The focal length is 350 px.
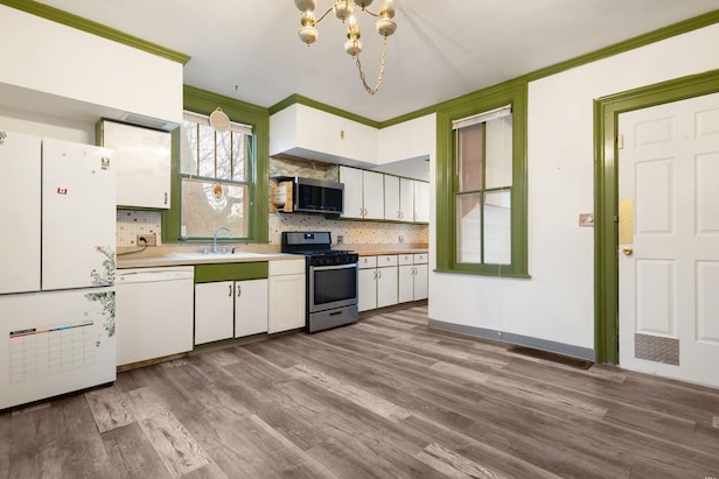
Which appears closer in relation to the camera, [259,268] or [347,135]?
[259,268]

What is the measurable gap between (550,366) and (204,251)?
3.49 metres

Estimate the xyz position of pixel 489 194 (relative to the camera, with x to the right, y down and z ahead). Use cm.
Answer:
(141, -49, 374)

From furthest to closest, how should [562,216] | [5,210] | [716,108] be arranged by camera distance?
[562,216], [716,108], [5,210]

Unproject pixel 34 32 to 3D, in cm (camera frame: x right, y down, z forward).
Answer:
(-223, -142, 237)

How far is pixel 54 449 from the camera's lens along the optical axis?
173 cm

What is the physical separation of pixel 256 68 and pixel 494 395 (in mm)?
3373

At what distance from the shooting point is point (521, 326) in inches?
134

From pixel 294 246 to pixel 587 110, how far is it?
3.36 m

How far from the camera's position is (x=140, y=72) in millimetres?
2802

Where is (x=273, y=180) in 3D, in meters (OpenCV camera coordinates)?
(-1.07, -0.75, 4.33)

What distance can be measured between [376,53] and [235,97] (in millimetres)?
1813

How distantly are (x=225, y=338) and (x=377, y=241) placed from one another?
9.89ft

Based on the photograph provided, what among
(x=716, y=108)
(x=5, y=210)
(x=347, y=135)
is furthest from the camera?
(x=347, y=135)

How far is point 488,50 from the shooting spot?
2.94 meters

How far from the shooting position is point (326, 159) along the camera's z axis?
4.55 metres

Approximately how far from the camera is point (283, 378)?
2.62m

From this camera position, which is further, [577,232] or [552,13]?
[577,232]

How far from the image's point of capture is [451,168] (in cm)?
403

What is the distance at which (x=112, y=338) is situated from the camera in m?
2.45

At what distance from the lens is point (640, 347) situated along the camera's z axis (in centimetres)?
275

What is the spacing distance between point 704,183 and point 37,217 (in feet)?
14.9
